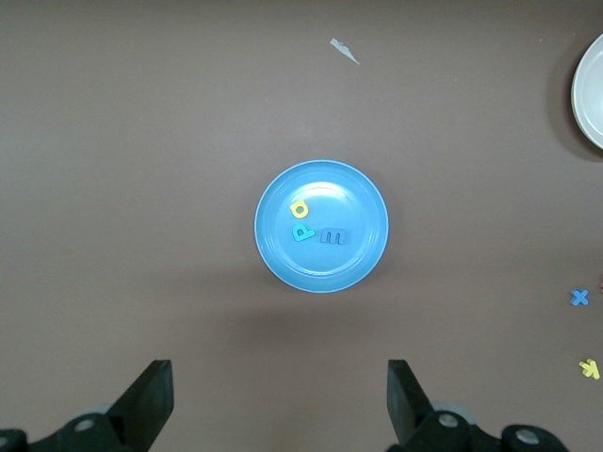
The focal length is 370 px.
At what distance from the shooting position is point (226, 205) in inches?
22.02

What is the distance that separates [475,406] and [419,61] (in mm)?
557

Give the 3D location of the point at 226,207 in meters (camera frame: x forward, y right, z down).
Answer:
(0.560, -0.119, -0.034)

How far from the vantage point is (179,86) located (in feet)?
1.77

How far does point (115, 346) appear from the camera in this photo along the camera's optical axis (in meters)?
0.58

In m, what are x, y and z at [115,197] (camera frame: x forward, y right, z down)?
(0.554, -0.288, -0.050)

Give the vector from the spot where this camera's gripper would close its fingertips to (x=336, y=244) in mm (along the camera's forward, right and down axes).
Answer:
(398, 60, -40)

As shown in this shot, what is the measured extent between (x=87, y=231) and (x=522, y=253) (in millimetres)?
683

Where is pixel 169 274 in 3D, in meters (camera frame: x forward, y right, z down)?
(0.567, -0.211, 0.069)

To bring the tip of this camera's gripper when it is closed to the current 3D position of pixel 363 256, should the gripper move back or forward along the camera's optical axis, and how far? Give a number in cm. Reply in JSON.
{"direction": "forward", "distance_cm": 39.5}

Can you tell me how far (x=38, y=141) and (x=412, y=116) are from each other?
0.57 metres

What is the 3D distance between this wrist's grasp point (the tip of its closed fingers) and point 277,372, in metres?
0.45

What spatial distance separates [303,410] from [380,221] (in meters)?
0.33

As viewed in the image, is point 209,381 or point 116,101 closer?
point 116,101

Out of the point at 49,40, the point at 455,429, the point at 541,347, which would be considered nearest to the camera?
the point at 455,429

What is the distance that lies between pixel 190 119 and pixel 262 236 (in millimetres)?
207

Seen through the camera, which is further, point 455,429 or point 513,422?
point 513,422

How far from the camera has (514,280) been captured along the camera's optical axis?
0.58 metres

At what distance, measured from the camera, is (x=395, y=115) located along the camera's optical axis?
21.74 inches

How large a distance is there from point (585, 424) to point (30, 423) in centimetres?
90.8

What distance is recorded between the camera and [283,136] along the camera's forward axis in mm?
552

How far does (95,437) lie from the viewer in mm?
98

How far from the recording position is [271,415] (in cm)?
59.1

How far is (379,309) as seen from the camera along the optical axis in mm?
579

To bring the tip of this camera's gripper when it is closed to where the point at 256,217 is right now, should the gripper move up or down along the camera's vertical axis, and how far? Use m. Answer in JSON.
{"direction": "up", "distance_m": 0.081}

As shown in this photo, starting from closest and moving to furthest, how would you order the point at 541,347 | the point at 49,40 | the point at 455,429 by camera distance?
the point at 455,429 < the point at 49,40 < the point at 541,347

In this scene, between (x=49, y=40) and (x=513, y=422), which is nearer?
(x=49, y=40)
